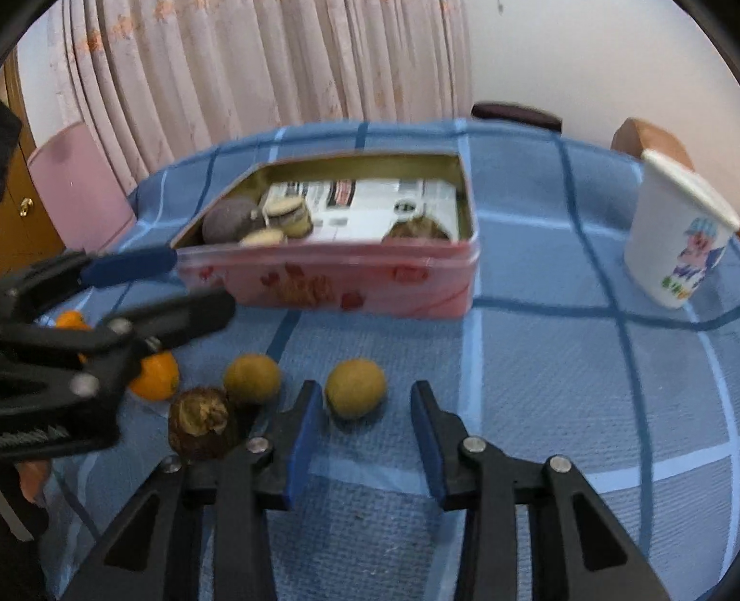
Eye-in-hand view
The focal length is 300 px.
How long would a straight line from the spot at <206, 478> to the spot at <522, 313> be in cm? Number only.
16.9
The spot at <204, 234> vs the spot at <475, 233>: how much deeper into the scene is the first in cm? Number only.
6.6
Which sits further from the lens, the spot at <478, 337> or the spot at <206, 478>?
spot at <478, 337>
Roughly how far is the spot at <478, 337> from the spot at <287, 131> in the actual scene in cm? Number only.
31.7
